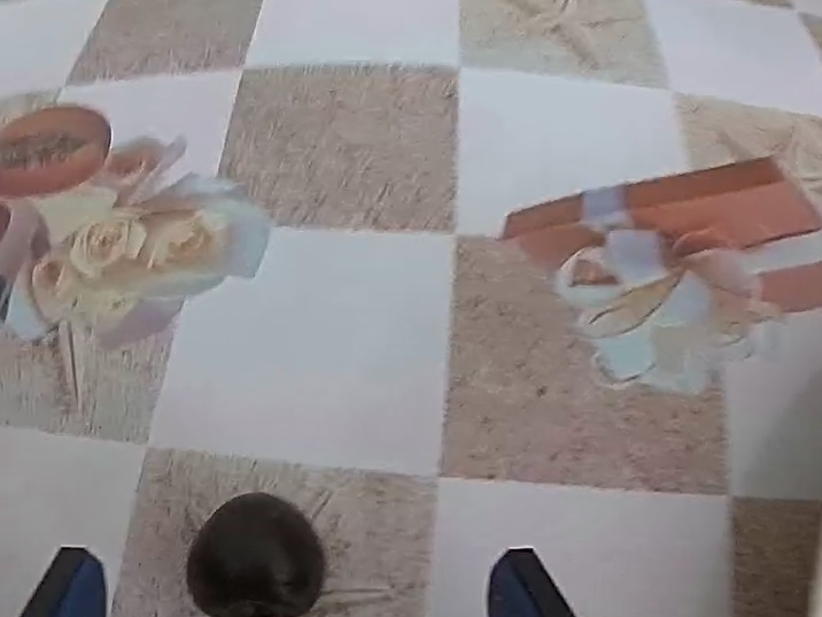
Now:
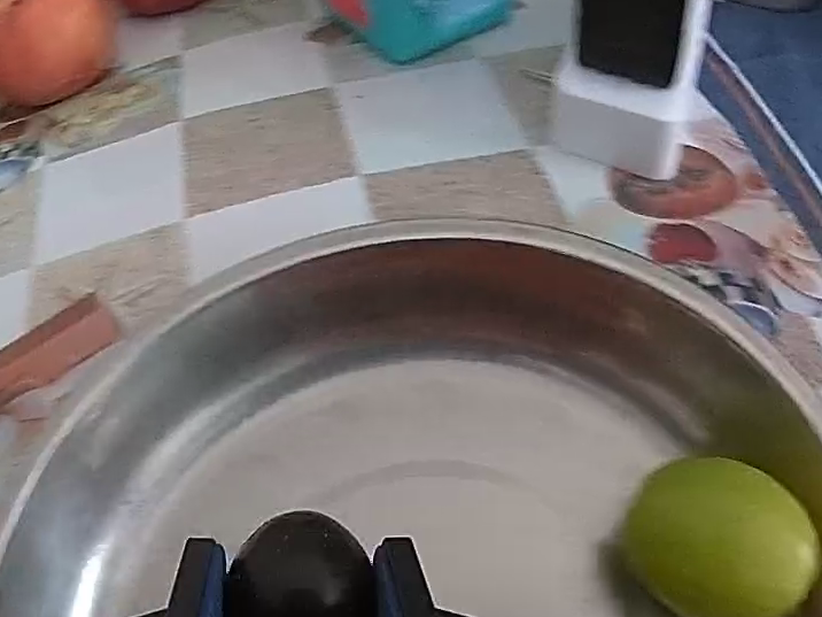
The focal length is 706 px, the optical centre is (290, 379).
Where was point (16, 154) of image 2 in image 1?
out of view
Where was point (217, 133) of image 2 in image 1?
out of view
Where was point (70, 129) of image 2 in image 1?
out of view
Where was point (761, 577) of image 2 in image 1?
out of view
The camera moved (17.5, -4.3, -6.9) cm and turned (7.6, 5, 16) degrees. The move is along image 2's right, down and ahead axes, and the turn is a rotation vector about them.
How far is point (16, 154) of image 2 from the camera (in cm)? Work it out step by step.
Match in image 1: out of view, so can't triangulate
Depth ~ 30.7 cm
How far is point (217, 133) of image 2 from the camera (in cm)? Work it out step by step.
Match in image 1: out of view, so can't triangulate
Depth ~ 27.6 cm
